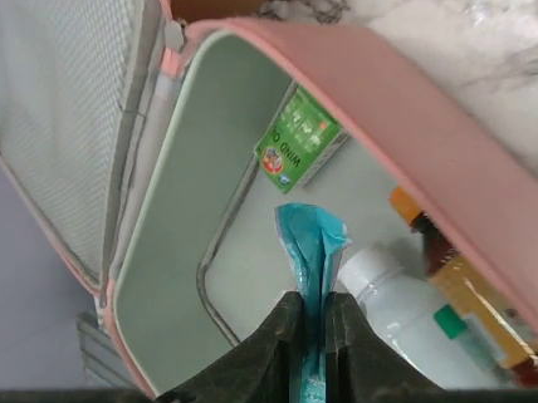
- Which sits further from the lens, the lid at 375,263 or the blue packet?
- the lid
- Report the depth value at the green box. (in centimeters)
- ~25 centimeters
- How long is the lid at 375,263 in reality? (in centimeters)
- ~3 centimeters
